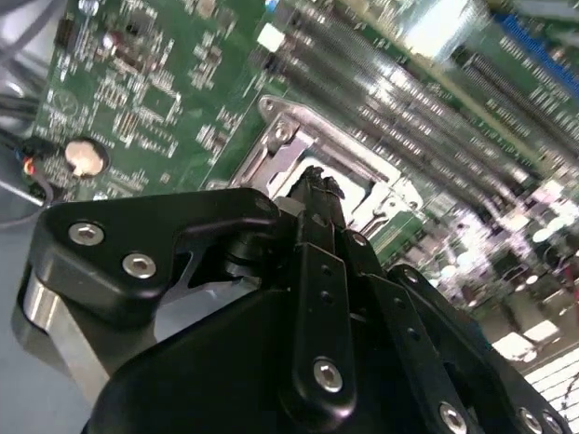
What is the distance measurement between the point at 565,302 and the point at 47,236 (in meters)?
0.256

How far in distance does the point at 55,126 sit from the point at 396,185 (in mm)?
181

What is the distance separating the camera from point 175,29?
0.161 m

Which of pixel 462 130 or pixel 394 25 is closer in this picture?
pixel 394 25

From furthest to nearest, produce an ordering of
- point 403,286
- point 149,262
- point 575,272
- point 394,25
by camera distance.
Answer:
point 575,272 → point 394,25 → point 403,286 → point 149,262

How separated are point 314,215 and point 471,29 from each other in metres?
0.108

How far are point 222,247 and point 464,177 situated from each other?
0.140 metres

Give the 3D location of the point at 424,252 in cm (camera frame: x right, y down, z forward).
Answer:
(7.9, 2.1, 21.6)

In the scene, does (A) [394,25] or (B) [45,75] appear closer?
(A) [394,25]

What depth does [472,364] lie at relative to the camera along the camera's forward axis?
9.2cm

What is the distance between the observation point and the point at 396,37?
6.15 inches

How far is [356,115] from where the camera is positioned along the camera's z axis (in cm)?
17.5

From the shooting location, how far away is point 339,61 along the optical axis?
161mm

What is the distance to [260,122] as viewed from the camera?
0.598 feet

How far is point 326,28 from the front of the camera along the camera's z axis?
153 millimetres

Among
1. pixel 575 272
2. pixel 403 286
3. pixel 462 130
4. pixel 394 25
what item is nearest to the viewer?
pixel 403 286

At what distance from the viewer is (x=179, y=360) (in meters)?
0.061

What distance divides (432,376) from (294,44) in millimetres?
138

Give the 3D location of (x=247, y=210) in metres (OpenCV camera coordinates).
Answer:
(-0.012, -0.002, 0.106)

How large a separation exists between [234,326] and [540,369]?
0.222 meters

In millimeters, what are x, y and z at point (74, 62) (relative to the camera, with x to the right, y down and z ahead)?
(-101, -73, 172)

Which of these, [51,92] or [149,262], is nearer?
[149,262]

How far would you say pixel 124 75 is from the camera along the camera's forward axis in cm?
17.4
